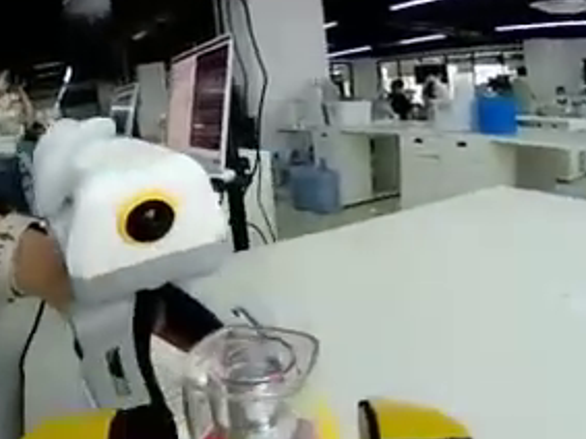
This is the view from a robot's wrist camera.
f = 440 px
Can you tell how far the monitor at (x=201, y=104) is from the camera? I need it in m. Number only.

0.795

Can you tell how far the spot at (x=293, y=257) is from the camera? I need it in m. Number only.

0.703

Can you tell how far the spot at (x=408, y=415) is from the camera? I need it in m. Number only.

0.093

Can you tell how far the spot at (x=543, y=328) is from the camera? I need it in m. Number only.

0.413

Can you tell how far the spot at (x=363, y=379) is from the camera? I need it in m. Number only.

0.372

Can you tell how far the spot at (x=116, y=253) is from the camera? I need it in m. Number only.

0.174

